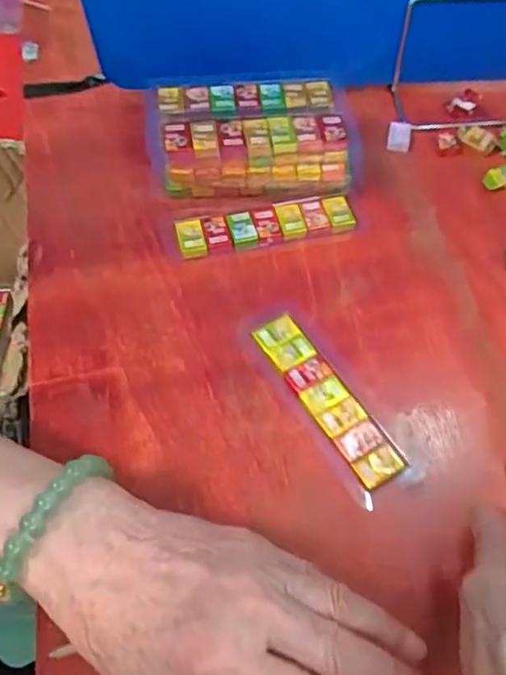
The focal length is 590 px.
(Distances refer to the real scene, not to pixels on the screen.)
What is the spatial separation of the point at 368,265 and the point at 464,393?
11.1 cm

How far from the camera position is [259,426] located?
0.334 m

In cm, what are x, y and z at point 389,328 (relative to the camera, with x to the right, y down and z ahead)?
(8.8, -0.5, 37.2)

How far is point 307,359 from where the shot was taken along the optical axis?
34.8cm

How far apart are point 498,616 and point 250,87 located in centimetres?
36.9

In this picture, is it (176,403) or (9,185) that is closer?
(176,403)

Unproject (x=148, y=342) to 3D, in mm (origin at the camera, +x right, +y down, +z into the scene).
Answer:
(-61, 5, 369)

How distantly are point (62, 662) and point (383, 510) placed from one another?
0.168 m

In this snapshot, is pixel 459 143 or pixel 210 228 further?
pixel 459 143

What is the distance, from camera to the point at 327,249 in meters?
0.406

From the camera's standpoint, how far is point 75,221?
42.9 centimetres

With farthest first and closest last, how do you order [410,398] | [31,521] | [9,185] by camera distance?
[9,185], [410,398], [31,521]

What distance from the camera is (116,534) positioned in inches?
9.75

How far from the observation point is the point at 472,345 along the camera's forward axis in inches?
14.17

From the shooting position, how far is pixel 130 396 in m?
0.346

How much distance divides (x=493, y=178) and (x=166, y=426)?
298 mm

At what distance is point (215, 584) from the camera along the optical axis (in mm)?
223

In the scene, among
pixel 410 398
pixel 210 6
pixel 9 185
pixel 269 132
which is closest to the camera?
pixel 410 398

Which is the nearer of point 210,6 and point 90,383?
point 90,383

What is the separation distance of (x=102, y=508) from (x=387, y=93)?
15.87 inches

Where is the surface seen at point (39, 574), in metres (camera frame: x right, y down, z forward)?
(-0.084, 0.094, 0.240)

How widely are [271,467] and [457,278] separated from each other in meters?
0.182

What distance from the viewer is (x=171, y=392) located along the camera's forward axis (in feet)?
1.135
